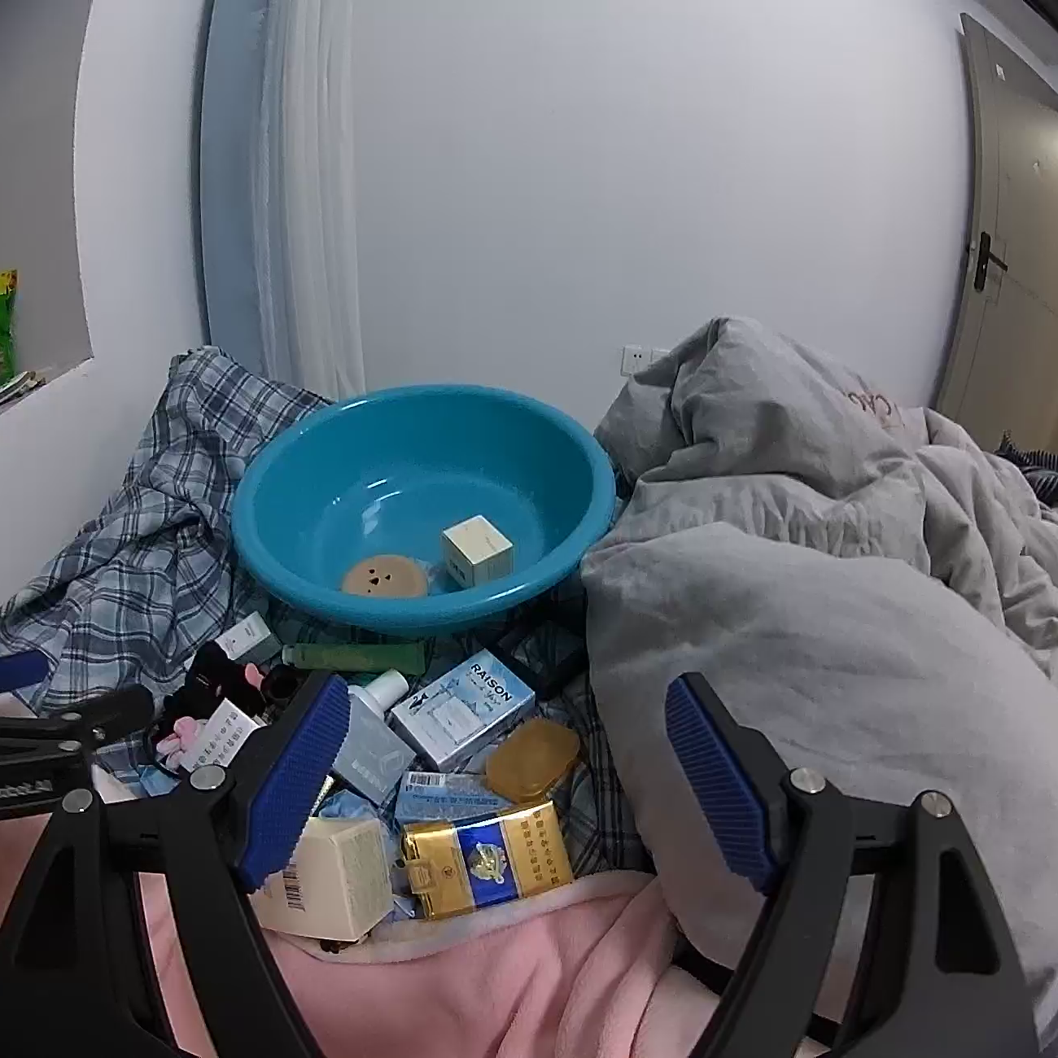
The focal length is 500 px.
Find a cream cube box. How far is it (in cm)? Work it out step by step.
Pixel: (477, 550)
Edges: (445, 562), (509, 539)
Apparent size = √((509 − 445)² + (562 − 539)²) = 68 px
Physical size ≈ 6.1 cm
Distance from the camera = focal length × physical size ÷ apparent size = 500 × 6.1 ÷ 68 = 44.9 cm
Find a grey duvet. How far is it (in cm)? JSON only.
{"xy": [855, 619], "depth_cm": 16.8}
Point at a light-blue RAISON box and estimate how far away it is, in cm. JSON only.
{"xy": [465, 709], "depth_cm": 32.8}
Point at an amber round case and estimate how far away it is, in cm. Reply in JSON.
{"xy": [534, 759], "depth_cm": 29.1}
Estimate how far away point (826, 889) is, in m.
0.04
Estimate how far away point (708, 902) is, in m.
0.15
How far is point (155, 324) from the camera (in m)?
0.66
